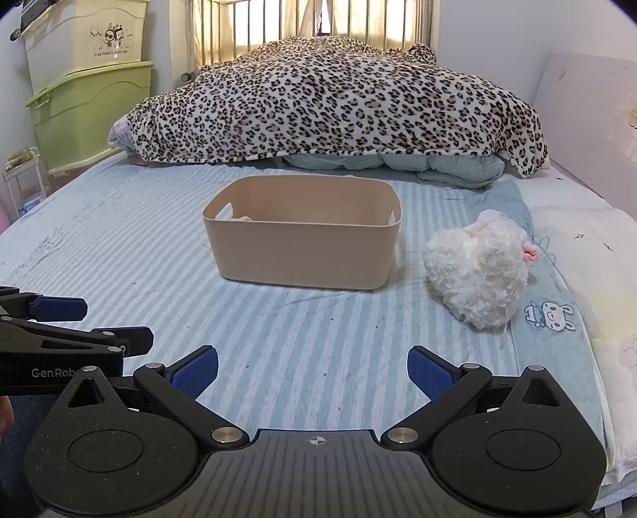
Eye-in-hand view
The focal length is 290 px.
Question: Tell me the distance from the viewpoint to the spot at (70, 230).
Answer: From where the picture was taken, the spot at (70, 230) is about 596mm away.

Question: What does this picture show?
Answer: A black gripper with blue-tipped jaws faces a bed with striped bedding, where an open plastic bin and a fluffy white item sit in front of a leopard-print blanket.

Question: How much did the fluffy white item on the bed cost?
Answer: Can't tell from the photo.

Question: depth of the leopard blanket at (339, 103)
Answer: The leopard blanket at (339, 103) lies at roughly 717mm from the camera.

